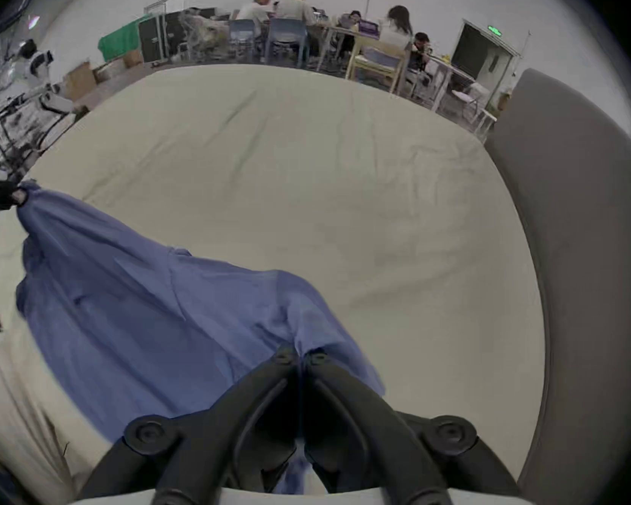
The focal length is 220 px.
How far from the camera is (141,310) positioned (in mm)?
186

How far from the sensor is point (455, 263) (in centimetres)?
35.3

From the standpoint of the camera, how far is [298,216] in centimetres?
34.6

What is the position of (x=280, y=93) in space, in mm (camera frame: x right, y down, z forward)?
(-110, -549, 607)

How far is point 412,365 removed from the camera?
0.255m

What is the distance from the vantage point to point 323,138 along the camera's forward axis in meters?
0.476

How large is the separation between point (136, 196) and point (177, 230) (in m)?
0.151

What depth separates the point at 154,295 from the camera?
19.4cm

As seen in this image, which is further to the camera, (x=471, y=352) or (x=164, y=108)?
(x=164, y=108)

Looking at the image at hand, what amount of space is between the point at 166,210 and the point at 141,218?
0.052 metres

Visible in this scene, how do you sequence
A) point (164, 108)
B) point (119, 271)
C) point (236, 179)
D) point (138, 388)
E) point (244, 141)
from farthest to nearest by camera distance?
point (164, 108), point (244, 141), point (236, 179), point (119, 271), point (138, 388)

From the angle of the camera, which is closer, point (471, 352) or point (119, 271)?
point (119, 271)

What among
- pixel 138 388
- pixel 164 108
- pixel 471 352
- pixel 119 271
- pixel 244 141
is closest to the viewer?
pixel 138 388

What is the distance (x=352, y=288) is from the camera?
299 millimetres

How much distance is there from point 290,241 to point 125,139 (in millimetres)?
601

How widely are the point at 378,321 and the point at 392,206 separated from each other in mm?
223

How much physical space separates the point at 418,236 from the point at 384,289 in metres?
0.137

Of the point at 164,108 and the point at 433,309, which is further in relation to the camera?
the point at 164,108

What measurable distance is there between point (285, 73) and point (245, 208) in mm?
874

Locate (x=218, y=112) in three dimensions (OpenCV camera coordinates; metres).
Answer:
(-0.270, -0.406, 0.495)

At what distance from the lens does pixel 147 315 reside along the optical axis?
0.611 feet

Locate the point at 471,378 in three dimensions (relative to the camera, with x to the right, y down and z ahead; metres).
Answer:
(0.256, 0.198, 0.249)

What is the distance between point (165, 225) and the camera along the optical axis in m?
0.298
